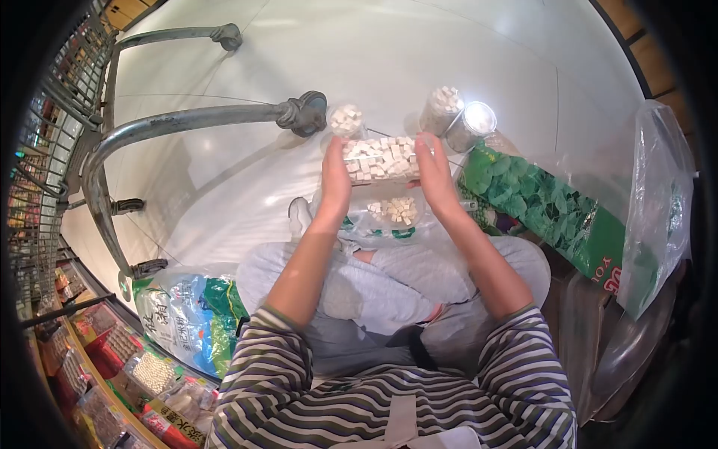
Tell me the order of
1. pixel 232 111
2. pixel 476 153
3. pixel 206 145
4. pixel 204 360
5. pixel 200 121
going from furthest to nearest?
1. pixel 206 145
2. pixel 204 360
3. pixel 476 153
4. pixel 232 111
5. pixel 200 121

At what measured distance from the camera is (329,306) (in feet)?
1.316

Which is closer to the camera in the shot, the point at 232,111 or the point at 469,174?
the point at 232,111

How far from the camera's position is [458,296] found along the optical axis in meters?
0.392

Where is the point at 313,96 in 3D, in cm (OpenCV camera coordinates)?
(-10.0, -30.1, 45.2)

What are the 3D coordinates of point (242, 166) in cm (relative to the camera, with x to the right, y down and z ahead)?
(-33.5, -18.7, 59.6)

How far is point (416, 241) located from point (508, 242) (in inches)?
8.47

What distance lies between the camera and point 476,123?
1.291 feet

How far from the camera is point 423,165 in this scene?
0.316m

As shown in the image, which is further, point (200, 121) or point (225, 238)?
point (225, 238)

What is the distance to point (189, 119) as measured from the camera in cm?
26.0

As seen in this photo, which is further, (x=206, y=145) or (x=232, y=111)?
(x=206, y=145)

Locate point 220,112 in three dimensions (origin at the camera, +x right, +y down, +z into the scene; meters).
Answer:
(-0.230, -0.198, 0.301)

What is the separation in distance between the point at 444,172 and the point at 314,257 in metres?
0.236

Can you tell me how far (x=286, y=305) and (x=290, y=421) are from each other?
187mm

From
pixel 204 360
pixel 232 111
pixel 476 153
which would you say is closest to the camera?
pixel 232 111

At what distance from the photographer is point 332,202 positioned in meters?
0.335

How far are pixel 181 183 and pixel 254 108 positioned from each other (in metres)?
0.519

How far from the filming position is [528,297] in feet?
0.915

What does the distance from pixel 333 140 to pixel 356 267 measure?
23.9 cm

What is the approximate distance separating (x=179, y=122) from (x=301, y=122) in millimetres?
274

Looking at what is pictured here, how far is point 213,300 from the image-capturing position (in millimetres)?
531

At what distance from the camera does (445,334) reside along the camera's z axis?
0.404 m
